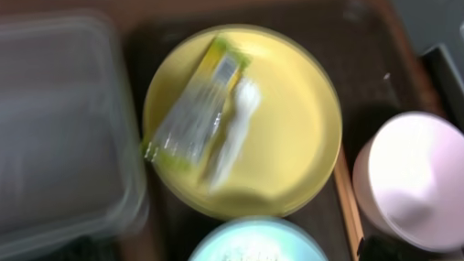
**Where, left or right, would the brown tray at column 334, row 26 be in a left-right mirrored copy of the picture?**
left

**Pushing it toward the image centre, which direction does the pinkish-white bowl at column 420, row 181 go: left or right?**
left

